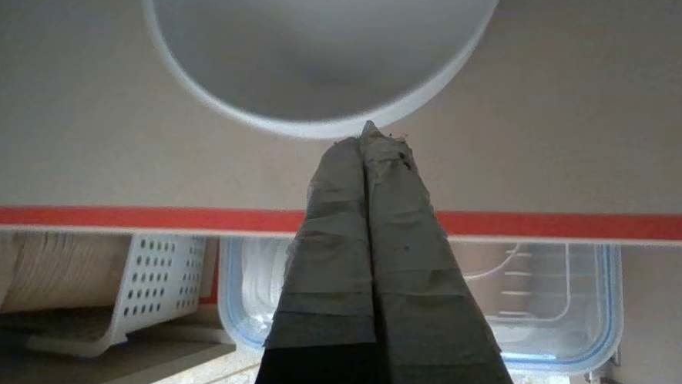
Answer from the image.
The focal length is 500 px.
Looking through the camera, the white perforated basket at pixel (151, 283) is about 50.0cm away.
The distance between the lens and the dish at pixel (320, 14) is 19.9cm.
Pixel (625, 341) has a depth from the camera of 41.2cm.
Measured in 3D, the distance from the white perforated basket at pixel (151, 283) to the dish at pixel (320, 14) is 39.0cm.
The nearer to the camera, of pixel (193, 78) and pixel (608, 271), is pixel (193, 78).
